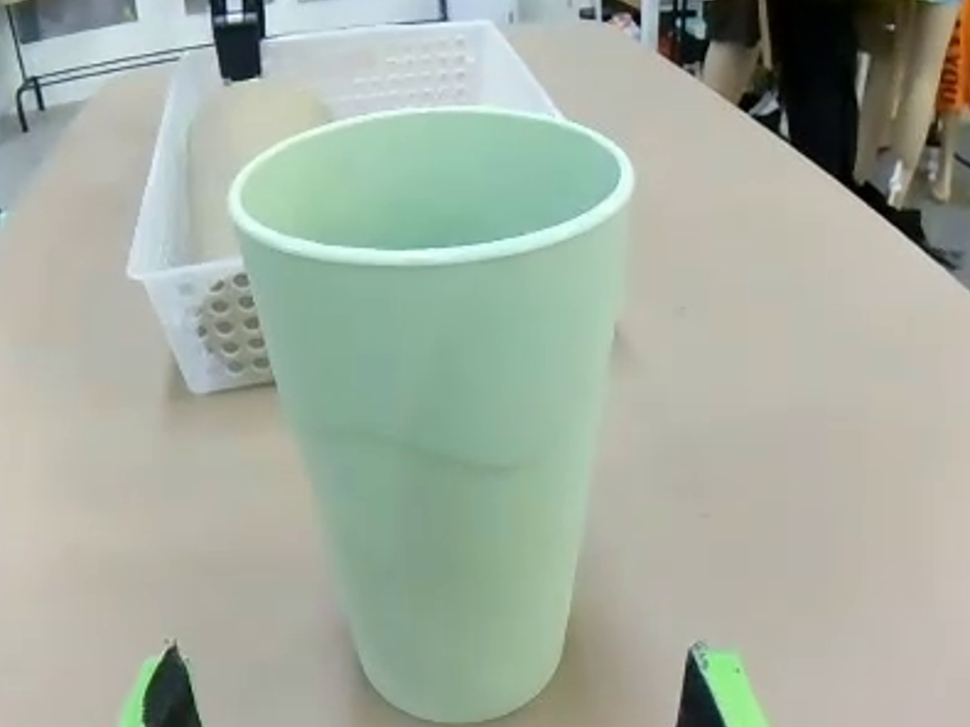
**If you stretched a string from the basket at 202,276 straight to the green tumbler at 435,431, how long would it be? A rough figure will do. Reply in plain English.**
Straight-line distance, the basket at 202,276 to the green tumbler at 435,431: 20 cm.

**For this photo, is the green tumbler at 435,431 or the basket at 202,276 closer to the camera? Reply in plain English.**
Comparing how far the green tumbler at 435,431 and the basket at 202,276 are from the camera, the nearer is the green tumbler.

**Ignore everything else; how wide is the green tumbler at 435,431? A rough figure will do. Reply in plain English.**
From the image, the width of the green tumbler at 435,431 is estimated at 7 cm.

